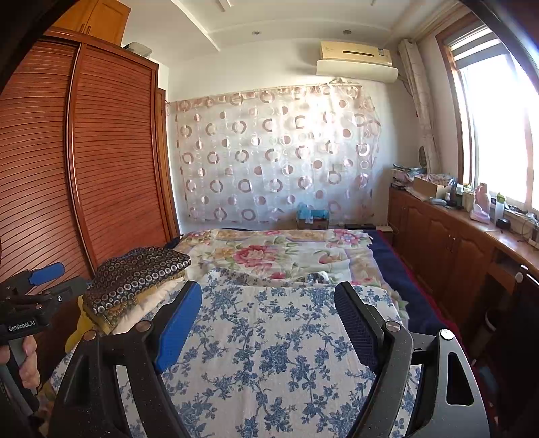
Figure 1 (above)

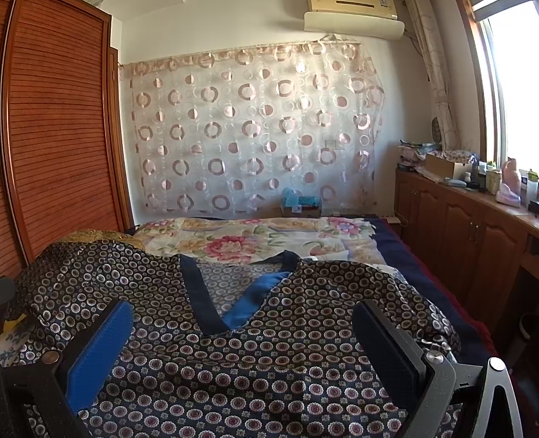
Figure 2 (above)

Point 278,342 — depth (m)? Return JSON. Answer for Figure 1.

{"value_m": 0.32}

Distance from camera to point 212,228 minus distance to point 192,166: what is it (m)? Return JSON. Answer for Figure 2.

{"value_m": -0.65}

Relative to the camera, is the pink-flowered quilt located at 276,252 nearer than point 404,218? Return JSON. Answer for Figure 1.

{"value": true}

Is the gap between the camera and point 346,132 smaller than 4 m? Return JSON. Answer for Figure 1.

{"value": true}

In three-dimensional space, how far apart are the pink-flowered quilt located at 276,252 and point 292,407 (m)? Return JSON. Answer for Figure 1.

{"value_m": 1.05}

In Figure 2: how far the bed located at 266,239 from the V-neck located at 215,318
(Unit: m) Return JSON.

{"value_m": 0.97}

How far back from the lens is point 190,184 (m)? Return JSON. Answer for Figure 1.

{"value_m": 2.18}

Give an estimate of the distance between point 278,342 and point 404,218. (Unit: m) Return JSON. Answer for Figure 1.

{"value_m": 1.81}

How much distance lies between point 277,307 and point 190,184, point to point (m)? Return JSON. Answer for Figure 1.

{"value_m": 2.09}

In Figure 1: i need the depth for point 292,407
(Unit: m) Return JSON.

{"value_m": 0.20}

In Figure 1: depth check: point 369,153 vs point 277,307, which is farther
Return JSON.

{"value": "point 369,153"}

